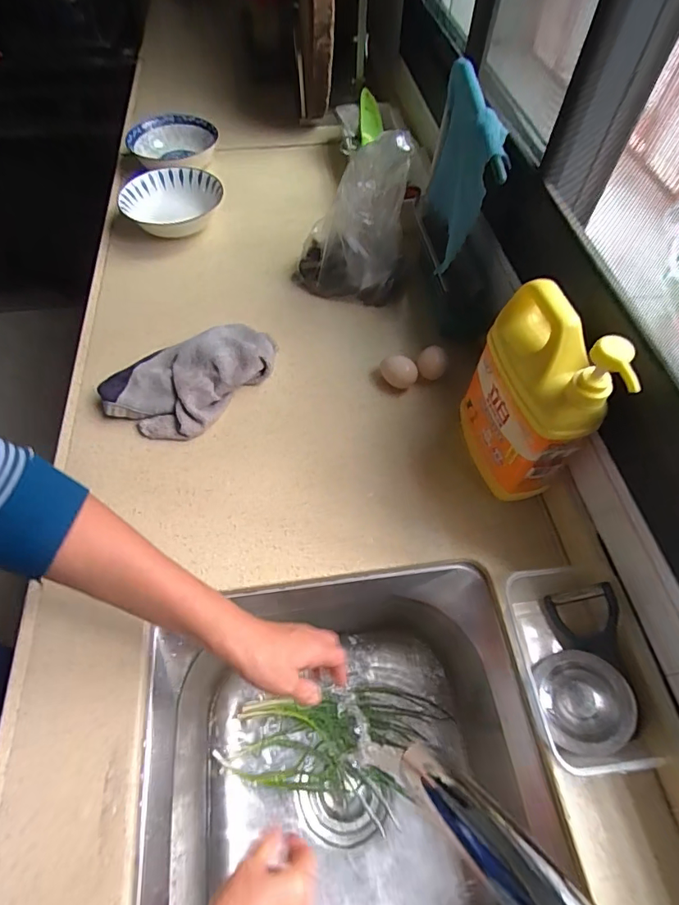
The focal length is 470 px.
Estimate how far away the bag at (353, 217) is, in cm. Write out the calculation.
Opposite edges: (399, 130), (337, 298)
True size ≈ 26.4 cm
Size in the image = √((399 − 337)² + (298 − 130)²) = 179 px
Depth = focal length × true size ÷ size in the image = 470 × 26.4 ÷ 179 = 69.3 cm
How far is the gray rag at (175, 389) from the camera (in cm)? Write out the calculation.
Opposite edges: (107, 418), (266, 333)
True size ≈ 24.5 cm
Size in the image = √((266 − 107)² + (418 − 333)²) = 180 px
Depth = focal length × true size ÷ size in the image = 470 × 24.5 ÷ 180 = 64.0 cm
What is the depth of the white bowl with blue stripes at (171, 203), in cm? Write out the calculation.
Opposite edges: (117, 198), (223, 198)
True size ≈ 18.8 cm
Size in the image = 223 − 117 = 106 px
Depth = focal length × true size ÷ size in the image = 470 × 18.8 ÷ 106 = 83.4 cm
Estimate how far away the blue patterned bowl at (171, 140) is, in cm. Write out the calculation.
Opposite edges: (125, 141), (218, 139)
True size ≈ 18.6 cm
Size in the image = √((218 − 125)² + (141 − 139)²) = 93 px
Depth = focal length × true size ÷ size in the image = 470 × 18.6 ÷ 93 = 94.0 cm
